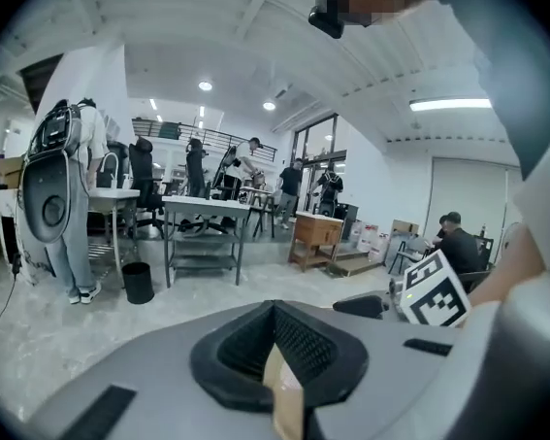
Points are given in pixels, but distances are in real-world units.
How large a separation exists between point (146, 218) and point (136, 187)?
1.558ft

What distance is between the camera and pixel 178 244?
137.7 centimetres

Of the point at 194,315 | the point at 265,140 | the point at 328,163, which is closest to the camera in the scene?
the point at 194,315

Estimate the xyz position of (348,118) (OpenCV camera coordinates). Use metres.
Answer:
(1.349, -1.864, 2.214)

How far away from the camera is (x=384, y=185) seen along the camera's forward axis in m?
3.080

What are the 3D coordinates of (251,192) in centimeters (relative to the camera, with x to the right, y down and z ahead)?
(-41.4, -48.8, 256.6)

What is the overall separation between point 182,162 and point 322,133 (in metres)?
6.250

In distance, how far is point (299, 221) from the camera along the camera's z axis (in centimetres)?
203.9

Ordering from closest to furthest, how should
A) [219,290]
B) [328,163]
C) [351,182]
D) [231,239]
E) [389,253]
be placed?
1. [219,290]
2. [231,239]
3. [389,253]
4. [351,182]
5. [328,163]

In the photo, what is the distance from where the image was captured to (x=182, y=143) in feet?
18.092

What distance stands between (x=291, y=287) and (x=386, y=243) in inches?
87.73

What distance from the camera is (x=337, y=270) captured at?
6.367ft

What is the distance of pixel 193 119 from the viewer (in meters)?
5.848

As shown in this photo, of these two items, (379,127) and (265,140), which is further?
(265,140)

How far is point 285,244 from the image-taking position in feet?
6.880

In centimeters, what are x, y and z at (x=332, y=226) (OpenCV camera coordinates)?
(78.8, 9.1, 194.0)

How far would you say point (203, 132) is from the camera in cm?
607.4

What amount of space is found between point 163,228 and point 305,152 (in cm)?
602.0

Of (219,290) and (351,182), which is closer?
(219,290)

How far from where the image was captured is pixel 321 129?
17.202 ft

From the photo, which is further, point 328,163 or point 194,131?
point 194,131

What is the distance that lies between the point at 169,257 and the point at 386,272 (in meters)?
3.329

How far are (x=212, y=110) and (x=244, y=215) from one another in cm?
774.2
